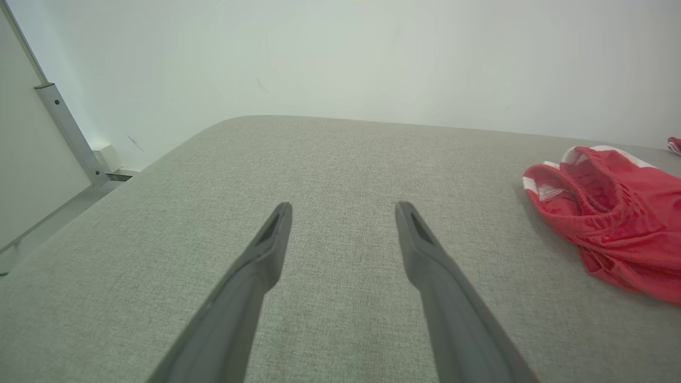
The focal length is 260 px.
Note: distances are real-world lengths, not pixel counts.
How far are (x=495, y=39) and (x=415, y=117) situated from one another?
21.9cm

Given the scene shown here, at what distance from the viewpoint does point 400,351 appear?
6.53 inches

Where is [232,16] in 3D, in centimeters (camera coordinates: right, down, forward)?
(-24.2, -41.8, 56.2)

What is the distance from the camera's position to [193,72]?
63.9 cm

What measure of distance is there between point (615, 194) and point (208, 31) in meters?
0.762

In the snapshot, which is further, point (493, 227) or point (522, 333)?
point (493, 227)

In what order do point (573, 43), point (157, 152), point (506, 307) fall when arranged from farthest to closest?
1. point (157, 152)
2. point (573, 43)
3. point (506, 307)

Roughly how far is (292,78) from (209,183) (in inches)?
16.71

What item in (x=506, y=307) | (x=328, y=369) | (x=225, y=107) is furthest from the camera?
(x=225, y=107)

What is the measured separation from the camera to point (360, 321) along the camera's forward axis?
0.180 metres

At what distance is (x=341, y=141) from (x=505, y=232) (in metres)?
0.240

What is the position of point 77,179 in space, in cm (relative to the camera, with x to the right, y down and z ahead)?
(-70.9, -6.2, 66.4)

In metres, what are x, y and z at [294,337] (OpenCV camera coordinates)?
(-0.031, 0.091, 0.172)

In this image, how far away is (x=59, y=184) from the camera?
2.048 ft

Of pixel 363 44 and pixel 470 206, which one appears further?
pixel 363 44

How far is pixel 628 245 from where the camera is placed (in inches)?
7.13

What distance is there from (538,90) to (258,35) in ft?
2.110

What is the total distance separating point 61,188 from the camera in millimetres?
630

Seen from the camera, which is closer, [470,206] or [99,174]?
[470,206]

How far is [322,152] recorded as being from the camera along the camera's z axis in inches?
13.84

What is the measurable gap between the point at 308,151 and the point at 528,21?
1.741ft

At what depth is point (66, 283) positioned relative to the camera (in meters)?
0.201

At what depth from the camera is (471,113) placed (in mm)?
608
